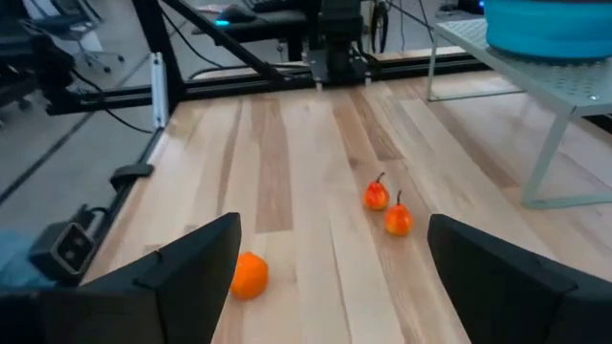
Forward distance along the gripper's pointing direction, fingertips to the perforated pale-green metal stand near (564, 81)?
Looks like 240 millimetres.
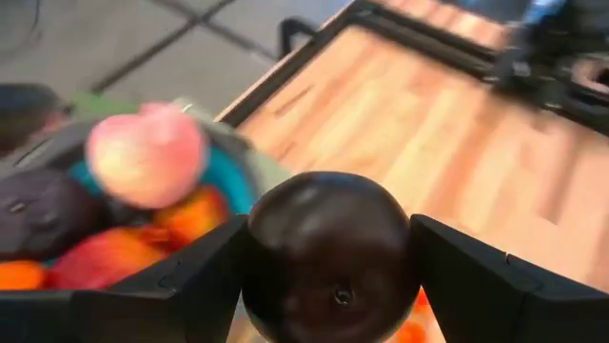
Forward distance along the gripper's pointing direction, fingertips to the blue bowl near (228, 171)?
Looks like 136 millimetres.
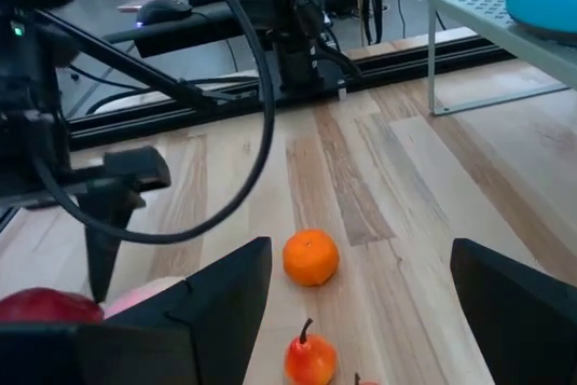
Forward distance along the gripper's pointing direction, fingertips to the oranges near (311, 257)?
Looks like 129 millimetres.
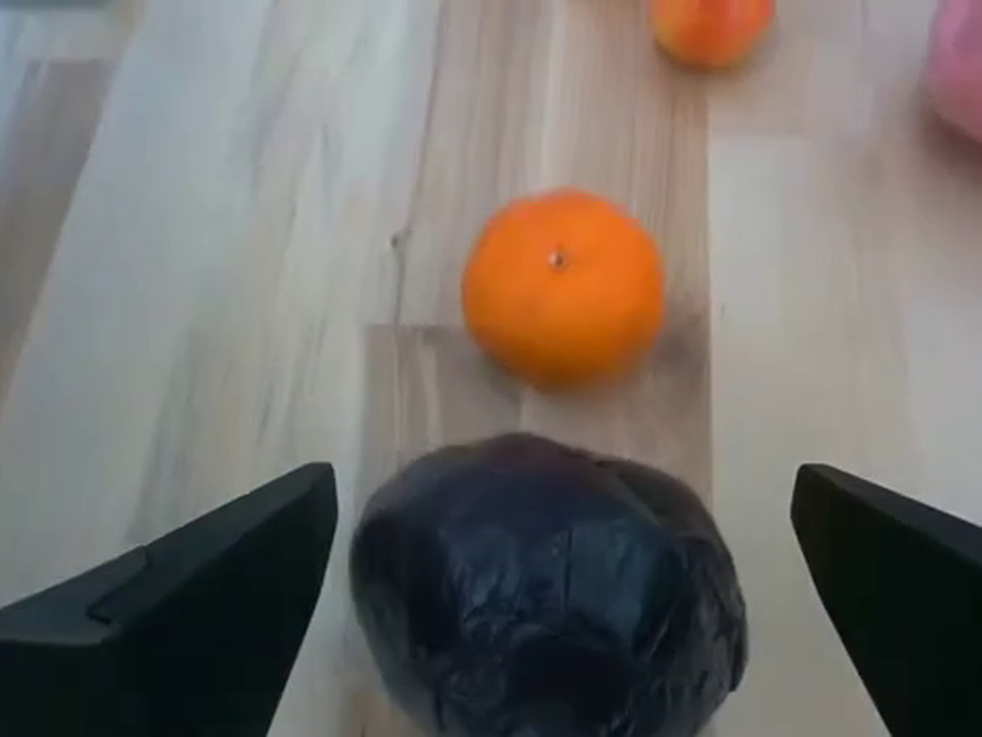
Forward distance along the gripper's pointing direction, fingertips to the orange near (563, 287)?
Looks like 36 millimetres.
